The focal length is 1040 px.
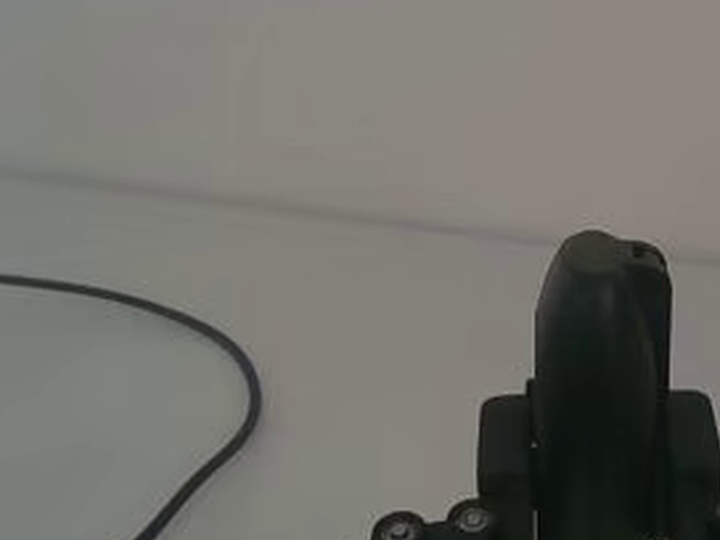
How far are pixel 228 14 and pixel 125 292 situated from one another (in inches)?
7.18

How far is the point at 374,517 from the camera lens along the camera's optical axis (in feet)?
1.15

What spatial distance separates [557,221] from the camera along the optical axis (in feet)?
1.83

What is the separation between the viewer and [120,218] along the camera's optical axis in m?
0.55

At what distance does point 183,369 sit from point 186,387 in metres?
0.01

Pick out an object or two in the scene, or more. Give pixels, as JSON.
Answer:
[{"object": "cable", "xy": [255, 379]}]

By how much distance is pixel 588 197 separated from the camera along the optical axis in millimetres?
546

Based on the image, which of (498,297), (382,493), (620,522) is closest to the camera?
(620,522)

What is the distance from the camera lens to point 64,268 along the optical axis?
505mm

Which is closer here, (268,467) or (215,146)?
(268,467)

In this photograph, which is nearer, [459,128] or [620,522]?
[620,522]

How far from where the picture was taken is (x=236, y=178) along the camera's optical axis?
0.62 metres

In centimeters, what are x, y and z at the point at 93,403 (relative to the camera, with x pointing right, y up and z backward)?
(-9.6, -4.9, -41.3)

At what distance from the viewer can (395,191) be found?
587 millimetres

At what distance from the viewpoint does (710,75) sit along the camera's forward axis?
490mm

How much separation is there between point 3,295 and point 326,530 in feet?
0.70

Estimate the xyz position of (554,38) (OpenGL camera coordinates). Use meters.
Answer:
(0.098, 0.117, -0.513)

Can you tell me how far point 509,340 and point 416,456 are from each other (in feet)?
0.26
